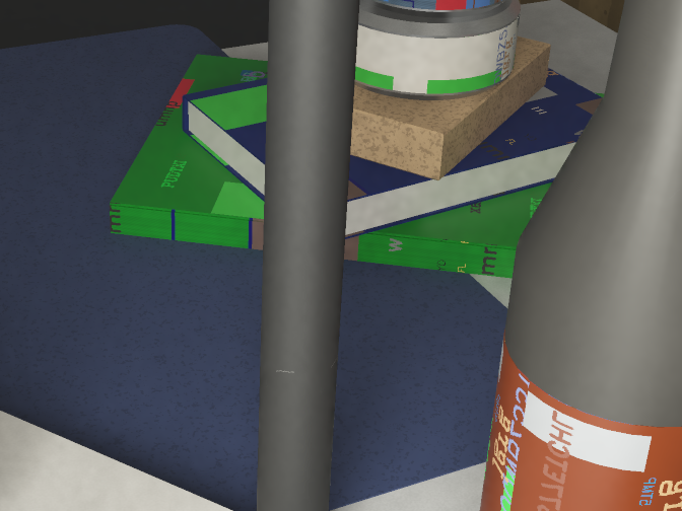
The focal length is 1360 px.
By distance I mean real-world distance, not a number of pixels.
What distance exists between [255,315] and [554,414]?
24.1 centimetres

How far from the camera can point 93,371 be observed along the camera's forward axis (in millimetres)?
495

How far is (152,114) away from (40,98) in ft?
0.20

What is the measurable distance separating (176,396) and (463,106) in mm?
184

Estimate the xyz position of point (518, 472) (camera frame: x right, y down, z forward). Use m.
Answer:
(0.042, 0.052, 0.322)

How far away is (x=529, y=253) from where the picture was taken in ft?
1.00

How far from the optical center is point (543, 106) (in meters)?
0.64

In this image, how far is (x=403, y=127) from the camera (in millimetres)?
562

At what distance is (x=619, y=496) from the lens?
0.31 m

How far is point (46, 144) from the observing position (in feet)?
2.13

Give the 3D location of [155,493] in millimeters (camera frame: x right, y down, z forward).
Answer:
(-57, 73, 416)

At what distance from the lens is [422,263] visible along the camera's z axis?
56.8 centimetres

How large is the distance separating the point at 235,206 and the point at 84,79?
18.2cm

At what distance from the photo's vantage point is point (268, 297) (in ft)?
1.16

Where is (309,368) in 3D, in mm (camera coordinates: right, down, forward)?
(-8, 30, 359)

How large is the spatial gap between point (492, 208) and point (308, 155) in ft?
0.89

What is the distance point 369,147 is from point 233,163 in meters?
0.07

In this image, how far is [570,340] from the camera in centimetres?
29.5
